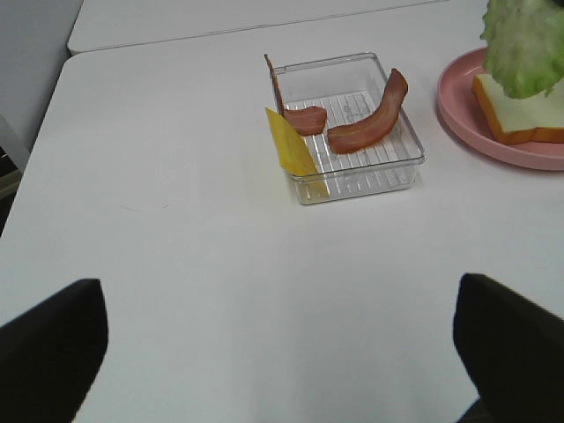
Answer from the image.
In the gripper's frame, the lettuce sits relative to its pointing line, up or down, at 0.07 m up.
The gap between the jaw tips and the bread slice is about 0.45 m.
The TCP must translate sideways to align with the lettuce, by 0.22 m to the right.
